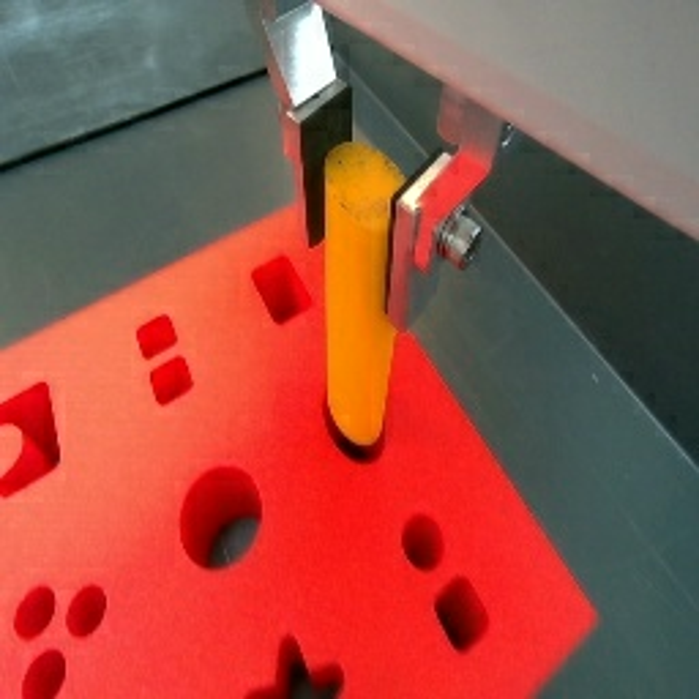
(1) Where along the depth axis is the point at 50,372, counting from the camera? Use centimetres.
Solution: It's about 21.6 cm away.
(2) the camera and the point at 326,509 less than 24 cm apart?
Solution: Yes.
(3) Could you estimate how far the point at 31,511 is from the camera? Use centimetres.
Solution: About 18.4 cm.
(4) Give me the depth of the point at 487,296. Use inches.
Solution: 12.2 in from the camera.
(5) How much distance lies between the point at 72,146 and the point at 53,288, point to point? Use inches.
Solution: About 5.3 in, straight-line.
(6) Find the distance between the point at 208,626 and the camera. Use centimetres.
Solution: It's roughly 16.5 cm from the lens.
